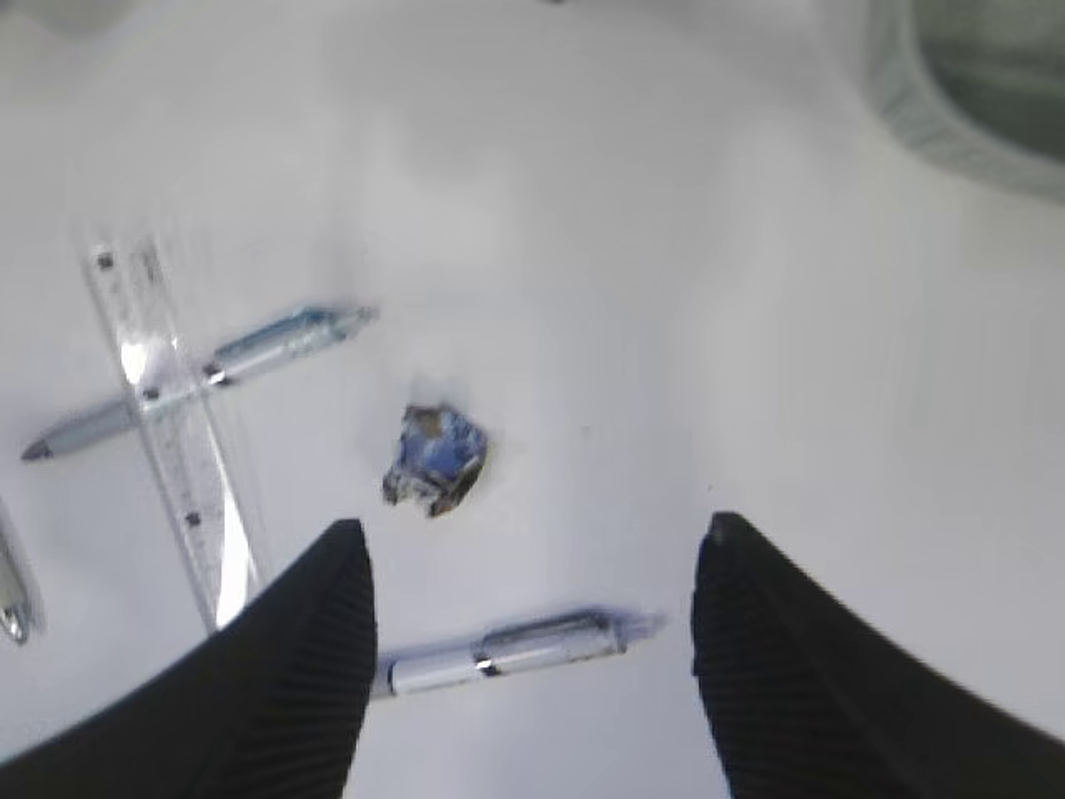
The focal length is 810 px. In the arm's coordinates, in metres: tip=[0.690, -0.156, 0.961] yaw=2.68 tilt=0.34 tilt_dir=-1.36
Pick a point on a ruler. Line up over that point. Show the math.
Ruler: at (123, 270)
Spot straight below the gripper: (619, 366)
Error right in the image ≈ -0.185 m
Error up in the image ≈ 0.030 m
Image right, in the arm's axes = (cos(yaw), sin(yaw)) = (cos(2.68), sin(2.68)) = (-0.895, 0.445)
Image up, in the arm's axes = (-sin(yaw), cos(yaw)) = (-0.445, -0.895)
Move = error right × image right + error up × image up = -0.185 × (-0.895, 0.445) + 0.030 × (-0.445, -0.895) = (0.152, -0.109) m
New position = tip + move = (0.690, -0.156) + (0.152, -0.109) = (0.842, -0.265) m
Distance to move = √(0.152² + (-0.109)²) = 0.187 m
Lined up before the move (within 0.02 m)? 0.187 ≥ 0.02, so no
